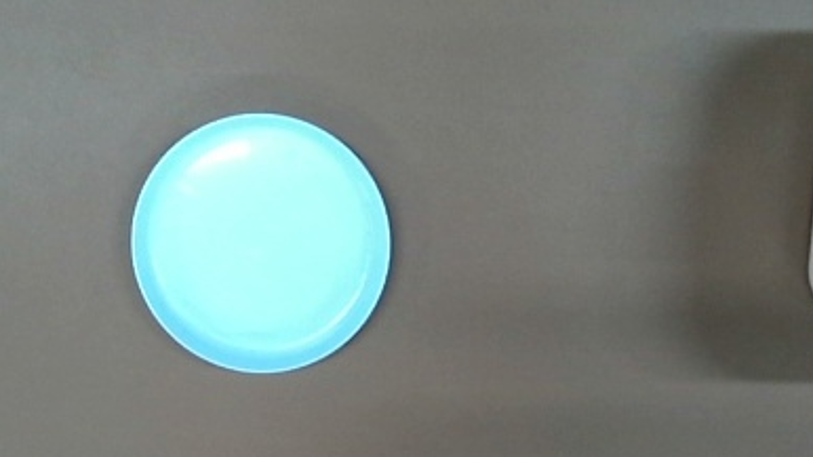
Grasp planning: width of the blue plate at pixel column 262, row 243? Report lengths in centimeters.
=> ~18.6 cm.
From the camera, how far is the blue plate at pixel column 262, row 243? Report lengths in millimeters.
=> ~601 mm.
